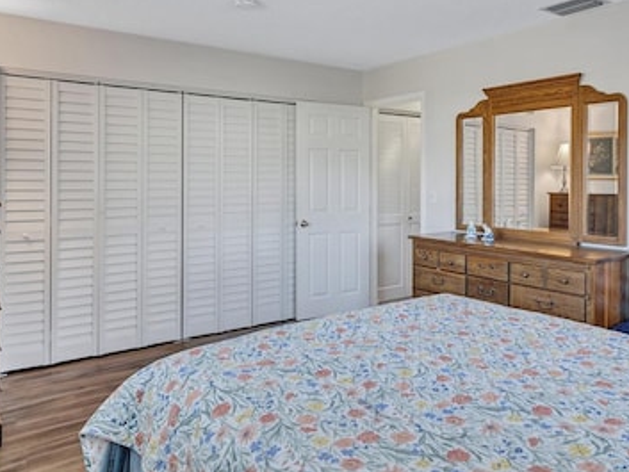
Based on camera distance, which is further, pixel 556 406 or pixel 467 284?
pixel 467 284

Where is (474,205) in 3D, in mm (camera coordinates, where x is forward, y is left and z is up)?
(3992, -1249, 238)

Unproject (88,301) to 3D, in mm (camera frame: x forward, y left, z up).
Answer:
(4054, 1561, -442)

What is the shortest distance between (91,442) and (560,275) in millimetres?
2386

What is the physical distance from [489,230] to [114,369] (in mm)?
2743

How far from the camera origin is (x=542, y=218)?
11.4ft

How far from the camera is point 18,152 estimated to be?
12.3 ft

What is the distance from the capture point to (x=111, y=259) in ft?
13.4

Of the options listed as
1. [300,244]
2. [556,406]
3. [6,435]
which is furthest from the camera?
[300,244]

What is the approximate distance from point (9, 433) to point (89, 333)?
1.09 metres

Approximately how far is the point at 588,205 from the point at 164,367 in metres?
2.68

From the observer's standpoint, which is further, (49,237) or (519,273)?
(49,237)

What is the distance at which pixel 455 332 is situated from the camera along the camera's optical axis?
199cm

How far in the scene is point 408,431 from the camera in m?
1.25

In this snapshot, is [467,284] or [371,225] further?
[371,225]

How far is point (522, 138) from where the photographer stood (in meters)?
3.57

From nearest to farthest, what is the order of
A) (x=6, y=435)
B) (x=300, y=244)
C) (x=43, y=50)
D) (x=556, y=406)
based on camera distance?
(x=556, y=406)
(x=6, y=435)
(x=43, y=50)
(x=300, y=244)

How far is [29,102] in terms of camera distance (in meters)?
3.75

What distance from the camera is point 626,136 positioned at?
9.66 feet

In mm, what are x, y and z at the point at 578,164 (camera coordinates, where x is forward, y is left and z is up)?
(3215, -1698, 456)

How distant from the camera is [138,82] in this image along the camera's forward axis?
13.2 feet

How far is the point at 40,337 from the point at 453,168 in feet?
10.4

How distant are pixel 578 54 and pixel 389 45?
4.73 feet
